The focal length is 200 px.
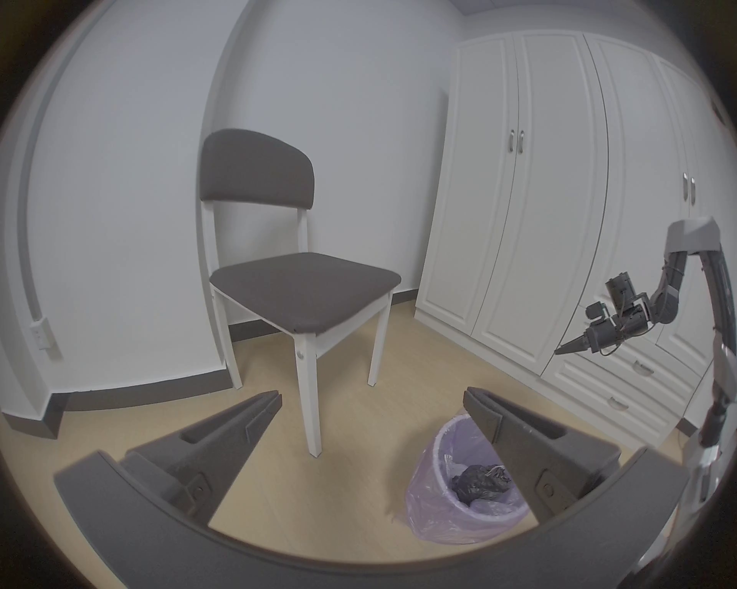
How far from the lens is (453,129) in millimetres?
801

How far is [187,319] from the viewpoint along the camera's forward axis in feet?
1.436

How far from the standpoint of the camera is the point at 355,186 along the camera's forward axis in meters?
0.907

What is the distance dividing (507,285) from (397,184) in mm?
791

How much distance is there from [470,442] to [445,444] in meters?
0.093

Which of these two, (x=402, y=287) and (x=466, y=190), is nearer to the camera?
(x=466, y=190)

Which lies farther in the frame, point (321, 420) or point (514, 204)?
point (514, 204)

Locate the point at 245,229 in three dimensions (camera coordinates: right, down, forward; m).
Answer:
(-0.477, -0.259, 0.687)

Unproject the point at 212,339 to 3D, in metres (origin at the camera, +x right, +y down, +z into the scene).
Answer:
(-0.469, 0.133, 0.502)

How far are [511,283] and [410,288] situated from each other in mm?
767

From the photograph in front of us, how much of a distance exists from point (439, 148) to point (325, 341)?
144.7cm

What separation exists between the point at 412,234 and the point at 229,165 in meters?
1.107

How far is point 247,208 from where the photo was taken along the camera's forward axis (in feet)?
2.164

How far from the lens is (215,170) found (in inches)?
13.56

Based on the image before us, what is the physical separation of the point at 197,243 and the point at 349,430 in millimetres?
675

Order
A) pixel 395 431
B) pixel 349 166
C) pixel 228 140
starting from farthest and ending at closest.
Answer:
1. pixel 349 166
2. pixel 395 431
3. pixel 228 140

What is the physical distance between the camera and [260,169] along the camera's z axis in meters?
0.445

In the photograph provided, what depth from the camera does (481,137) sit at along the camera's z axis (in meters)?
0.707

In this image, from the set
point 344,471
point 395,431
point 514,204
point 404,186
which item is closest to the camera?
point 344,471

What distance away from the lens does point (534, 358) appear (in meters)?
0.700

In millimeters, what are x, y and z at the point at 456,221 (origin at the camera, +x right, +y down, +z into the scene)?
(452, -373, 924)

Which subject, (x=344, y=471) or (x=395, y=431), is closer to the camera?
(x=344, y=471)

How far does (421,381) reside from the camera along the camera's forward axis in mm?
756
